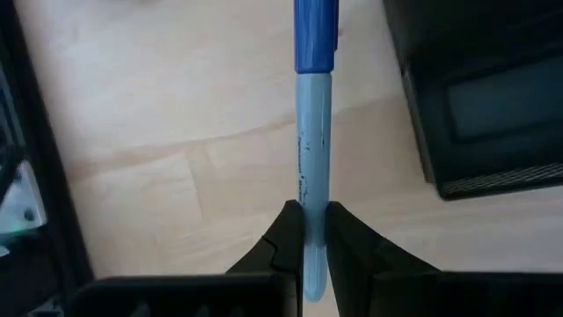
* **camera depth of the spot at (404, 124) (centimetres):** 13.8
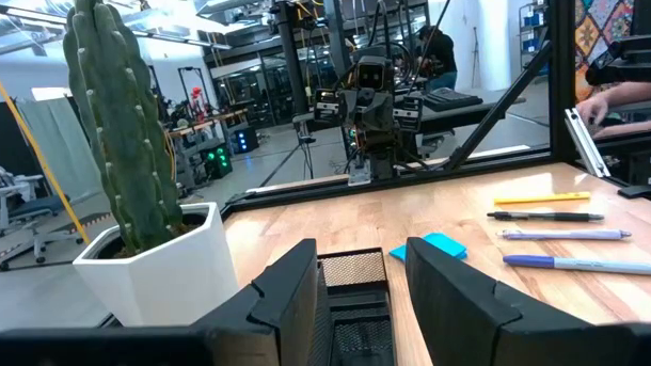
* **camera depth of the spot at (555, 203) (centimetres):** 53.3
